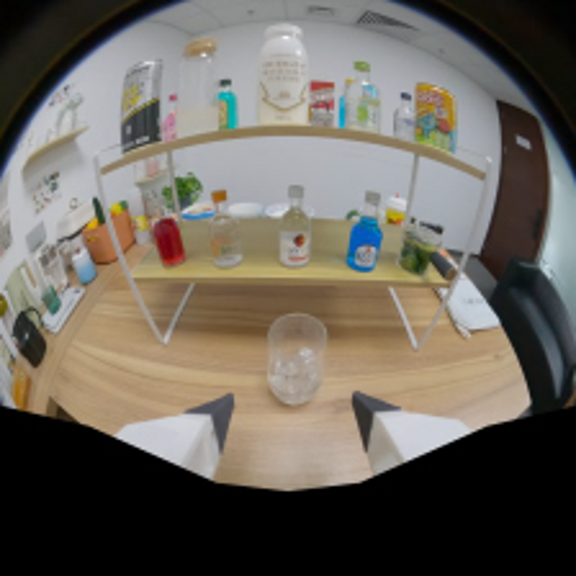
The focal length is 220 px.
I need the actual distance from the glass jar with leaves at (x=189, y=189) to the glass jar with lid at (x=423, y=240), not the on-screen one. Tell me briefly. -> About 140.2 centimetres.
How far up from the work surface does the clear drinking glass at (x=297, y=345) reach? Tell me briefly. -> I'd say 13.2 centimetres.
